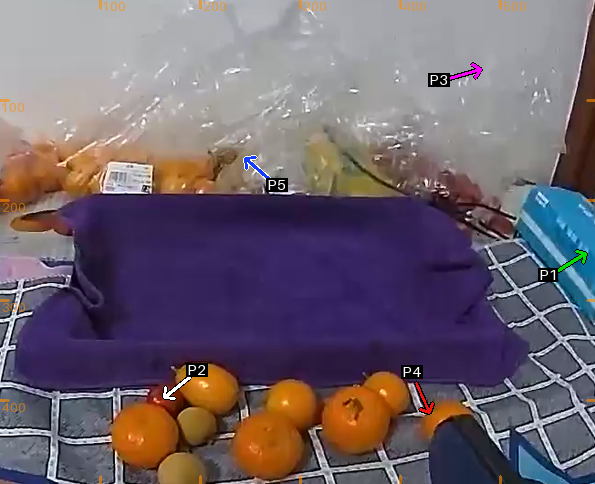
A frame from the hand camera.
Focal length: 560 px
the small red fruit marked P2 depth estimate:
0.343 meters.
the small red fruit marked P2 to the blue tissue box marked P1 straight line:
0.412 meters.
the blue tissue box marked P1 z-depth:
0.503 meters.
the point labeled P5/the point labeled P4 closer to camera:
The point labeled P4.
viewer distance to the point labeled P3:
0.703 meters.
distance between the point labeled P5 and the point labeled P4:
0.338 meters.
